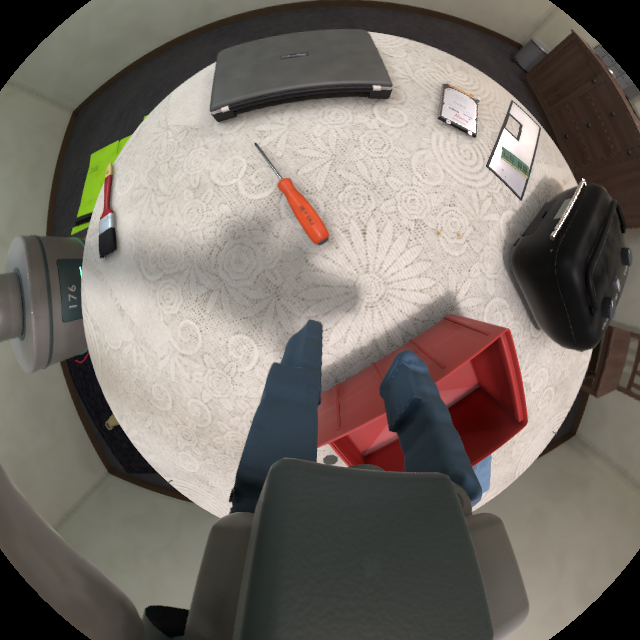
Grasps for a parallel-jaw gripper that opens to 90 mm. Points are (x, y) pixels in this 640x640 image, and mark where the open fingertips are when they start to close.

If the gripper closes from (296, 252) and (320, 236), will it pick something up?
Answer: No

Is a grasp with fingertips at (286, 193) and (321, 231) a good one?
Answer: No

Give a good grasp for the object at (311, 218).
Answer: [[288, 221], [318, 203]]

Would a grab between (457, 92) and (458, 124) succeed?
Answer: No

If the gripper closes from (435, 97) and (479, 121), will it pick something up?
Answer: Yes

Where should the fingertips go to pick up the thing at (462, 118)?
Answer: [[434, 96], [480, 120]]

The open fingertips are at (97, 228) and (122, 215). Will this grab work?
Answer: Yes

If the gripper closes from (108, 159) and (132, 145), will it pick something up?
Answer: No

